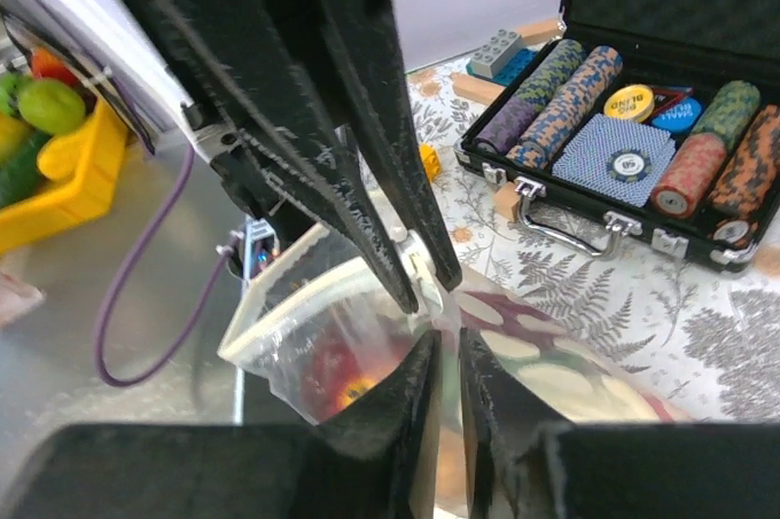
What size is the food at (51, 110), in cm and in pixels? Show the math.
Actual size ≈ 7.7 cm
Edge pixels: (51, 79), (51, 134)
Size in pixels = 134 - 79 = 55 px
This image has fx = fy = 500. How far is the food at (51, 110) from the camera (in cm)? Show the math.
Distance from the camera = focal length × actual size / size in pixels = 500 × 7.7 / 55 = 70.0 cm
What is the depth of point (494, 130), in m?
0.509
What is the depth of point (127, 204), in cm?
67.7
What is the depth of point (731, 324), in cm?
39.3
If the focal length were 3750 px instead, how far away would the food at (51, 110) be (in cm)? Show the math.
Distance from the camera = focal length × actual size / size in pixels = 3750 × 7.7 / 55 = 525.0 cm
